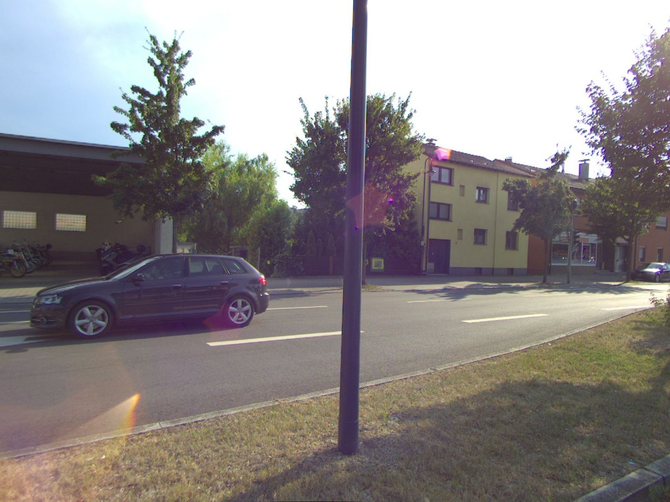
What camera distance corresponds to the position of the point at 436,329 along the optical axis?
26.5 ft

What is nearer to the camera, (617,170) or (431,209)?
(617,170)

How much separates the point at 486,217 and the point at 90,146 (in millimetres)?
24079

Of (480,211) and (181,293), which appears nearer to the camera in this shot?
(181,293)

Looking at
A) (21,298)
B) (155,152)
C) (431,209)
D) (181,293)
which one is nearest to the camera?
(181,293)

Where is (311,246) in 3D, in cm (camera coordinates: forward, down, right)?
(2626, -30, -152)

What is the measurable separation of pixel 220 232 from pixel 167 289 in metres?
22.1

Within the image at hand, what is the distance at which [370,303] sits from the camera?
466 inches

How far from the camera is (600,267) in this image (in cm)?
3761

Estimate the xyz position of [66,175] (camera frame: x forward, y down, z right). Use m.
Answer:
(21.77, -3.91, -14.56)

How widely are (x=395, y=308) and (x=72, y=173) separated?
66.1ft

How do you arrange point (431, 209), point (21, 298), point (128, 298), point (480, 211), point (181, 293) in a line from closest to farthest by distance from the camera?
point (128, 298), point (181, 293), point (21, 298), point (431, 209), point (480, 211)

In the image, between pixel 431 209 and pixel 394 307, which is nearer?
pixel 394 307

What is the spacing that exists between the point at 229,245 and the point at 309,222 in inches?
210

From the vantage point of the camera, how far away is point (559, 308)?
38.6 ft

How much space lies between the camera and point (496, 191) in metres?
29.4

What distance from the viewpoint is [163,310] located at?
7316 millimetres

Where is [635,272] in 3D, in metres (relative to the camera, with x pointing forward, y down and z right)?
(33.04, 1.61, 23.35)

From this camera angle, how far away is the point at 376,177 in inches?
771

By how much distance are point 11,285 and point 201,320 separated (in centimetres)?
917

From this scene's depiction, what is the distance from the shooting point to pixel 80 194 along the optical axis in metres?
31.6

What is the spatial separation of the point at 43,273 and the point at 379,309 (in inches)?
575

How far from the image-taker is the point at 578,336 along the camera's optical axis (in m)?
7.00
